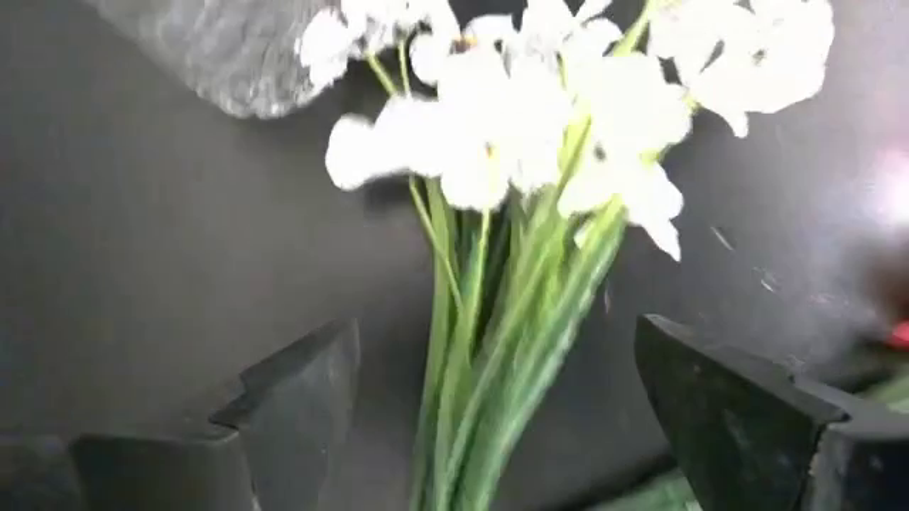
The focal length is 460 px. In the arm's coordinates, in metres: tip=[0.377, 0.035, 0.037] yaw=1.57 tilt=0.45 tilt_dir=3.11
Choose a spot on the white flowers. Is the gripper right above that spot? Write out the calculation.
White flowers: pixel (524, 128)
Where the gripper would land: (498, 326)
Offset right in the picture ≈ 0.007 m
Offset up in the picture ≈ 0.055 m
Picture right, in the arm's axes = (cos(yaw), sin(yaw)) = (cos(1.57), sin(1.57)) = (0.001, 1.000)
Picture up, in the arm's axes = (-sin(yaw), cos(yaw)) = (-1.000, 0.001)
Move = offset right × picture right + offset up × picture up = 0.007 × (0.001, 1.000) + 0.055 × (-1.000, 0.001) = (-0.055, 0.007) m
Target = tip + move = (0.377, 0.035) + (-0.055, 0.007) = (0.322, 0.042) m
Length of the move = √((-0.055)² + 0.007²) = 0.055 m
Lined up (within 0.02 m)? 0.055 ≥ 0.02, so no
